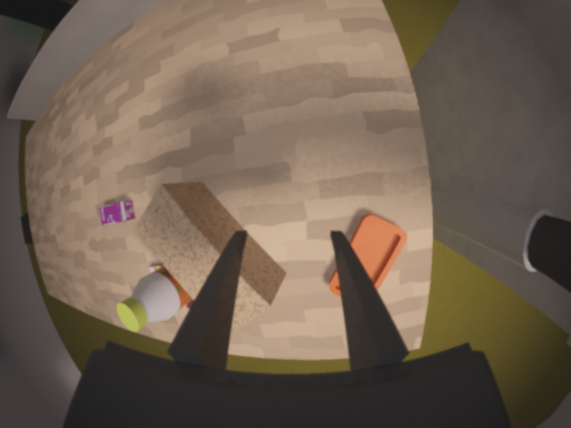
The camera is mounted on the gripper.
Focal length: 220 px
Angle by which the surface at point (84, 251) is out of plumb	90°
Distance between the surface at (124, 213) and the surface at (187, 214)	16.8 cm
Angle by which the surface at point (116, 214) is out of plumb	90°
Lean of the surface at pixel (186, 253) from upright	90°
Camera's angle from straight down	14°
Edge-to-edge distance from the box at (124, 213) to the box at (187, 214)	8.6 cm
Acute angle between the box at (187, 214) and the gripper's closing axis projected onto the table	45°
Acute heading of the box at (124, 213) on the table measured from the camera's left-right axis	8°
